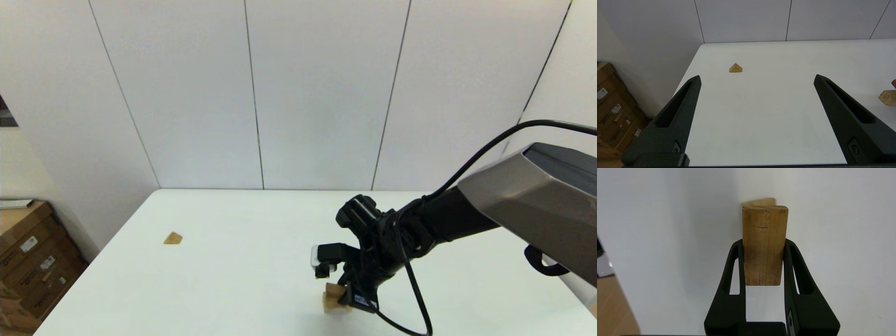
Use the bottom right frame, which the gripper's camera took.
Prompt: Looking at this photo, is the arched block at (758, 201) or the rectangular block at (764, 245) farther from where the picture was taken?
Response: the arched block

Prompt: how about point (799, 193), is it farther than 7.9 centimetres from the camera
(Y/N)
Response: Y

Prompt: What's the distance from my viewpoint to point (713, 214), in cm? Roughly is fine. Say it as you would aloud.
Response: twenty centimetres

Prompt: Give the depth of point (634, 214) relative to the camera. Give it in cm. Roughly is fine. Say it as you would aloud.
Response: nineteen centimetres

